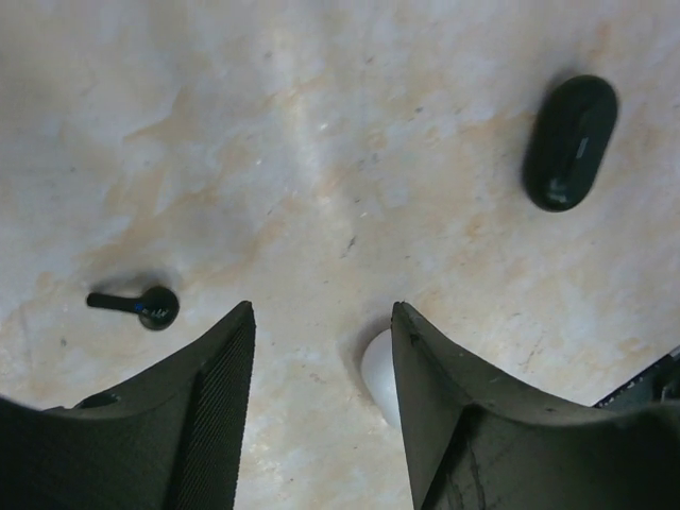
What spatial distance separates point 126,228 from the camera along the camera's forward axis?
16.2 cm

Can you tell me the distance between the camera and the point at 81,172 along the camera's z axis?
0.149 meters

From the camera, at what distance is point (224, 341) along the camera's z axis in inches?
4.16

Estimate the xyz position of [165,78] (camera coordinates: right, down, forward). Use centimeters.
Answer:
(-5.9, -5.9, 15.1)

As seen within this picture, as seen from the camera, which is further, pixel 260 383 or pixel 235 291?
pixel 260 383

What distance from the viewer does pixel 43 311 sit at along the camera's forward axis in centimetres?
15.9

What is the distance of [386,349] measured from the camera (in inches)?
8.77

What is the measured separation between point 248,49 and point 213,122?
2.8cm

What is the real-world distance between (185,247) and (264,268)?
34 mm

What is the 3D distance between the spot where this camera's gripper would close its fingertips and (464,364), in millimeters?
62

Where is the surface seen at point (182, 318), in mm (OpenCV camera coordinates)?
(-64, 26, 185)

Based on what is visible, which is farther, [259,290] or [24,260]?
[259,290]

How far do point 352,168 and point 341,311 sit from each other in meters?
0.069

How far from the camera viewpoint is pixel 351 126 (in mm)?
189

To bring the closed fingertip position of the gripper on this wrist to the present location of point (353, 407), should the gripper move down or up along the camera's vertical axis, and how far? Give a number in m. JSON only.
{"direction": "down", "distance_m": 0.063}

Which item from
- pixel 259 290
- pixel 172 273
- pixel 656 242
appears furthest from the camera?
pixel 656 242

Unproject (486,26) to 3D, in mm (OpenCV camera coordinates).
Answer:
(63, -100, 201)

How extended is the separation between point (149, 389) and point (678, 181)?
0.357 m

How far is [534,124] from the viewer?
235mm

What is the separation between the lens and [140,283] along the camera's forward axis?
17.1 centimetres

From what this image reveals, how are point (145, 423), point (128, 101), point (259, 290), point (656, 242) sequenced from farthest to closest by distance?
point (656, 242) > point (259, 290) > point (128, 101) > point (145, 423)

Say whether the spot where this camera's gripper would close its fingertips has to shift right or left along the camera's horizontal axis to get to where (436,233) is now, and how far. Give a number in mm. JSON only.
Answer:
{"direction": "right", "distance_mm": 53}

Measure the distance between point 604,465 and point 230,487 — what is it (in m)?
0.086

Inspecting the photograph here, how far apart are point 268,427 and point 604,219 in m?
0.236

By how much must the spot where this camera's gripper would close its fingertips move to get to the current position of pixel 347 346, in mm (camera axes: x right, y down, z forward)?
(9, 27, 82)

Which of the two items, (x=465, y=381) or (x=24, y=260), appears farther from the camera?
(x=24, y=260)

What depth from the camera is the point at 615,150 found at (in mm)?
272
